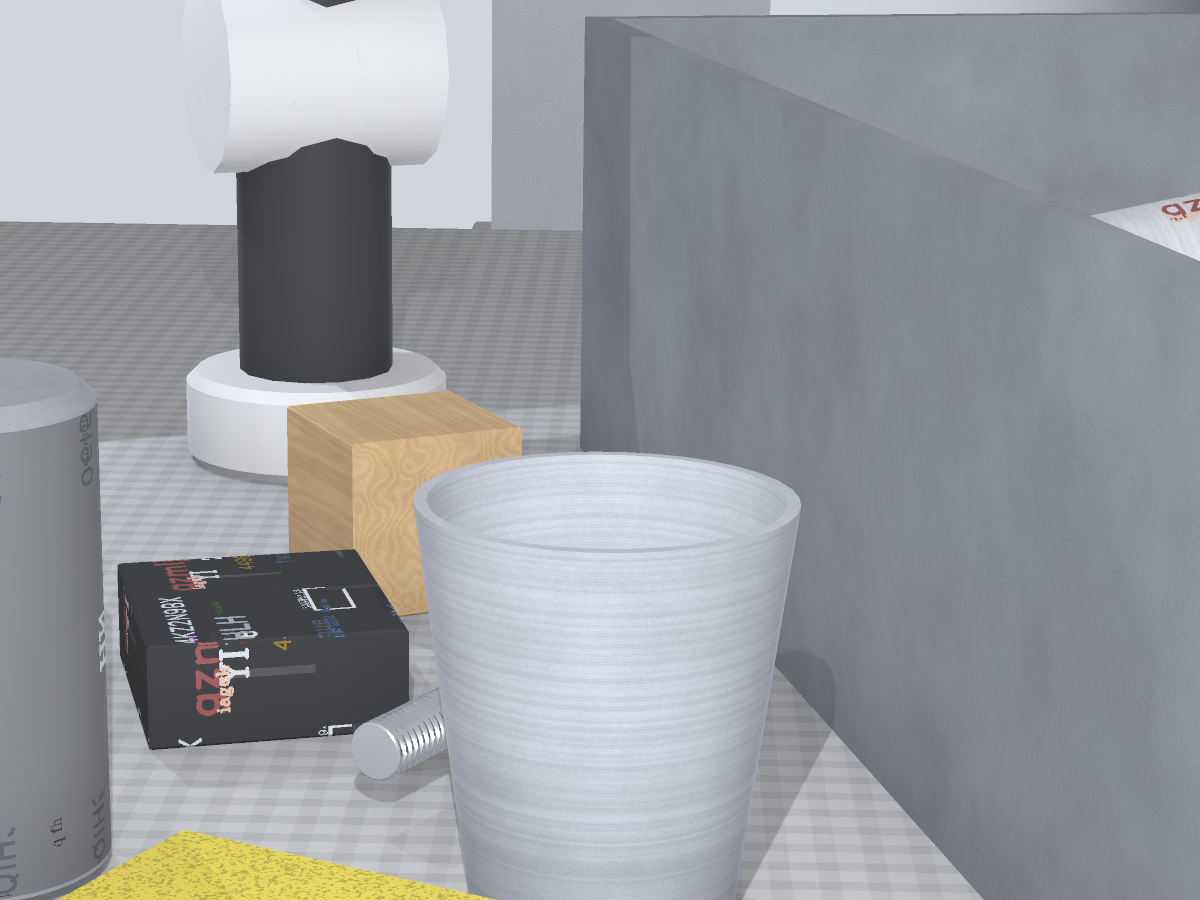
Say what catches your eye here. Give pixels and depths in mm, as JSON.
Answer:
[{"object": "box", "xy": [259, 647], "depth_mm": 762}]

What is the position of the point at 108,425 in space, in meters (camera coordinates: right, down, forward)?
(-0.200, -0.010, 1.128)

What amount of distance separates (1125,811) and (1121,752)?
0.49 inches

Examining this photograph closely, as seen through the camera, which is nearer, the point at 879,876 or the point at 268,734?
the point at 879,876

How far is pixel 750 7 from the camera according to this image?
2150 mm

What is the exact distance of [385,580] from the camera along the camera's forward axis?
34.50 inches

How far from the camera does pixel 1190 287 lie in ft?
1.77

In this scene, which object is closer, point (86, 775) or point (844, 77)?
point (86, 775)

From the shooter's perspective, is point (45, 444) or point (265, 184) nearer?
point (45, 444)

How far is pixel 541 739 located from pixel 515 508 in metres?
0.08

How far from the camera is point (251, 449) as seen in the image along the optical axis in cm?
103.9

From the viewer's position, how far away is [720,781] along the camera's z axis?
2.055ft

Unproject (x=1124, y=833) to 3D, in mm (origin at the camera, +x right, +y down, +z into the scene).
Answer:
(111, 81, 584)

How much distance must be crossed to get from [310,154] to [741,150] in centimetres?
23.3

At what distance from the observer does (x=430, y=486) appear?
0.65m

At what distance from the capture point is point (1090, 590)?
596 mm

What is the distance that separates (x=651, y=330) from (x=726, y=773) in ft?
1.21

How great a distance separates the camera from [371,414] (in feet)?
2.95
